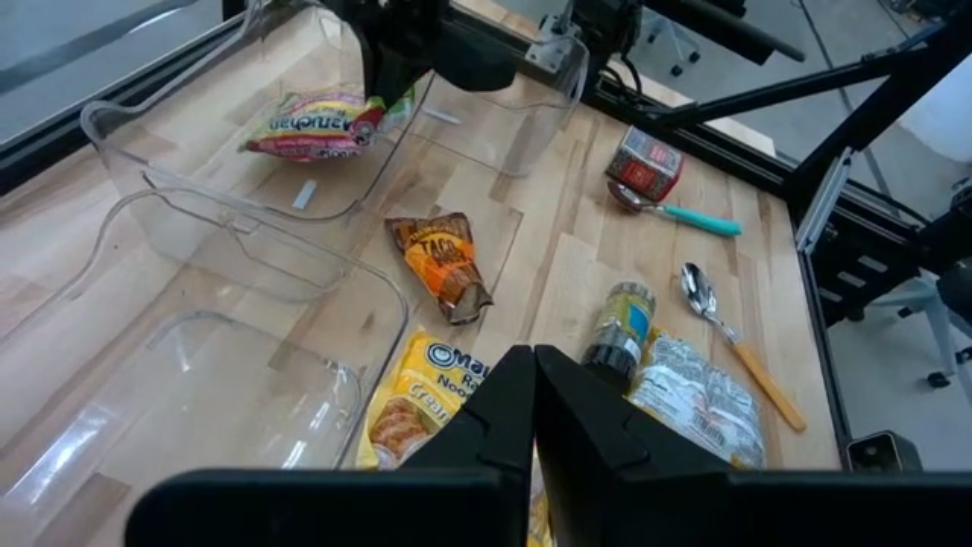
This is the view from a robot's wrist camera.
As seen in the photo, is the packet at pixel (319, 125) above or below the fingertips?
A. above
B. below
A
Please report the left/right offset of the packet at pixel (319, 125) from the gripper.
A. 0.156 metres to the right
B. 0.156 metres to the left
B
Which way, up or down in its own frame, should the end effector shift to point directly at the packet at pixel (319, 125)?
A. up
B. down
A
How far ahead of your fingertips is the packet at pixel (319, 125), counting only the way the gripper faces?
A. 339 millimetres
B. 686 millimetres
A
